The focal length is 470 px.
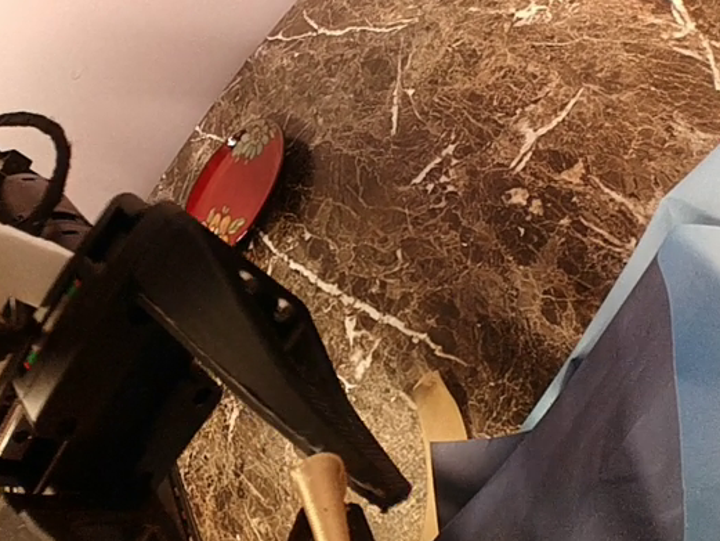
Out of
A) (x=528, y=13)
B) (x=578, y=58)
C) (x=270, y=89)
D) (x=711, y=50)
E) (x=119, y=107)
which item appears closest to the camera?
(x=711, y=50)

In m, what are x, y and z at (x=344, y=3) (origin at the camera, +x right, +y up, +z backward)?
(-0.014, 0.308, -0.489)

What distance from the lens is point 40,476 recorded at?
0.331ft

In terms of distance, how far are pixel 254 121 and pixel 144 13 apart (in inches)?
11.00

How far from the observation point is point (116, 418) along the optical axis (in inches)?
4.48

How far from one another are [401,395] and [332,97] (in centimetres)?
28.6

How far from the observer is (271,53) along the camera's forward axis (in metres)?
0.557

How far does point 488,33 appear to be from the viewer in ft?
1.058

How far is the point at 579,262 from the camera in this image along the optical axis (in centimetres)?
22.1

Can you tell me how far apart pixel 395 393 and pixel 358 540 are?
0.187 meters

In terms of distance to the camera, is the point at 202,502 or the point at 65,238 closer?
the point at 65,238

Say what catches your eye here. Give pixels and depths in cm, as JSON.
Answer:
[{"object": "ribbon", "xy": [330, 518], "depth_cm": 7.7}]

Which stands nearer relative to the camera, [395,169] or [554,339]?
[554,339]

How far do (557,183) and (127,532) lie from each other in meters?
0.254

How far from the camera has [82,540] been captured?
93 millimetres

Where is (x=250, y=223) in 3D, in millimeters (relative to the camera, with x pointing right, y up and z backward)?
(-94, 41, -401)

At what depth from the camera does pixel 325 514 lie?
0.078 metres

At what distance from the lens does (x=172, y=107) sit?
0.627 metres
